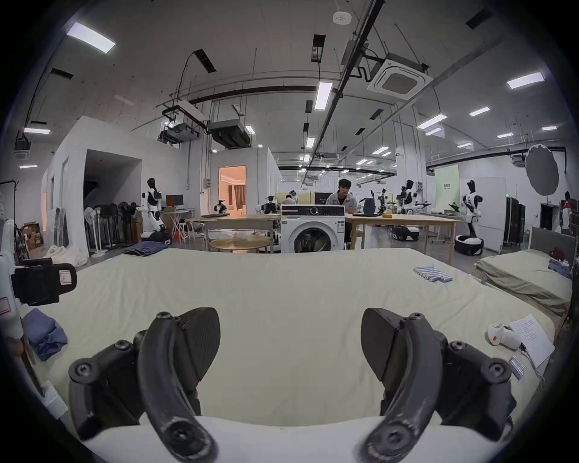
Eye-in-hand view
<question>What's the camera's distance to point (213, 92), in metres? Tell me briefly.</question>
<answer>The range from the camera to point (213, 92) is 4.19 m.</answer>
<question>How far off is point (199, 177) from whoever took this picture, in metres? Tell me briefly.</question>
<answer>The depth of point (199, 177) is 5.49 m.</answer>
<question>What depth does the camera see point (270, 247) at, in metres? Tell me briefly.</question>
<answer>The estimated depth of point (270, 247) from the camera is 1.85 m.</answer>
<question>how about point (179, 125), is it farther than 3 m from the camera</question>
<answer>Yes.</answer>
